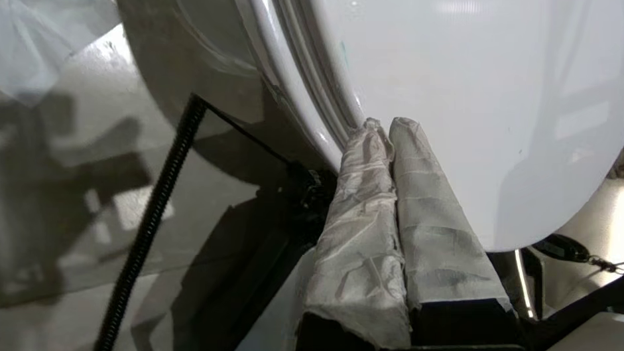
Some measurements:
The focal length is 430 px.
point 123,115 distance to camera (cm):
59.6
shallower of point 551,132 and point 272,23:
point 272,23
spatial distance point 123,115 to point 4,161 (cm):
14.6
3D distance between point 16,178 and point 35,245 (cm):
9.2
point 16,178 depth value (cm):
56.2
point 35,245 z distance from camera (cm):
58.6
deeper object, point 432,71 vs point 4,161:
point 4,161
